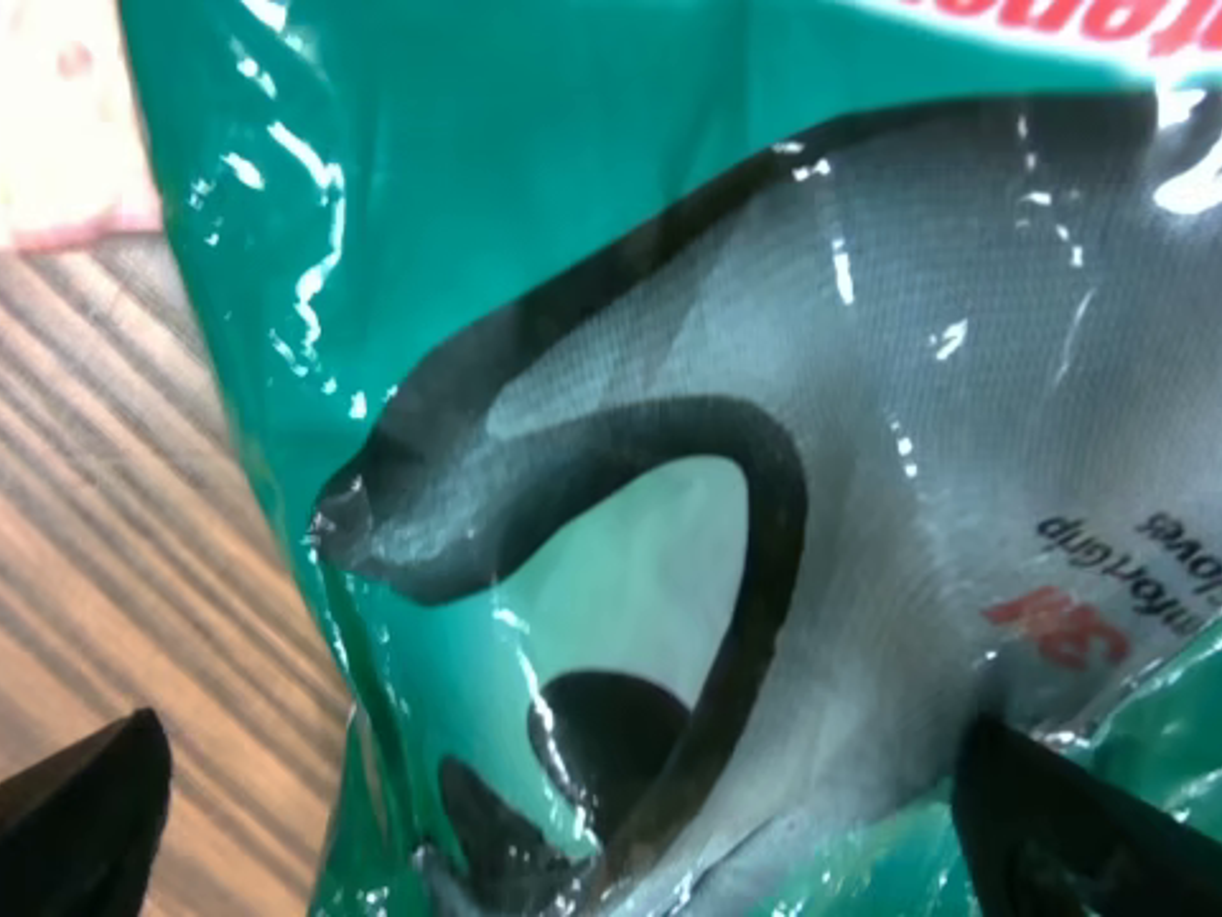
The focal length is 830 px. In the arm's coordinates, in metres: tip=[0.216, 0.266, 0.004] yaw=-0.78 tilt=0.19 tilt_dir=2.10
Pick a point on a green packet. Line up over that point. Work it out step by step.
Green packet: pixel (968, 510)
Where the gripper would land: (586, 666)
Offset right in the image: about 0.038 m
Offset up in the image: about 0.036 m
Image right, in the arm's axes = (cos(yaw), sin(yaw)) = (cos(-0.78), sin(-0.78)) = (0.711, -0.703)
Image up, in the arm's axes = (-sin(yaw), cos(yaw)) = (0.703, 0.711)
Move = offset right * image right + offset up * image up = 0.038 * (0.711, -0.703) + 0.036 * (0.703, 0.711) = (0.052, -0.001) m
New position = tip + move = (0.216, 0.266) + (0.052, -0.001) = (0.268, 0.265) m
Distance to move = sqrt(0.052^2 + (-0.001)^2) = 0.052 m
Lined up before moving (within 0.02 m)? 0.052 >= 0.02, so no
